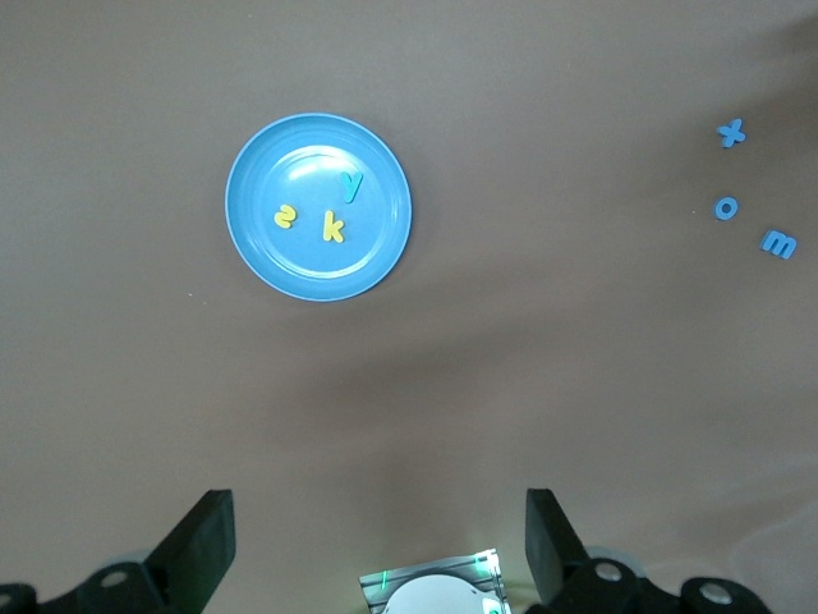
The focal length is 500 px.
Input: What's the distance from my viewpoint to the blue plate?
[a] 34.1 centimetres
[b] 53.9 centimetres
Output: b
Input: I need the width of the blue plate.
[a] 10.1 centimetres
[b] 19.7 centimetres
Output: b
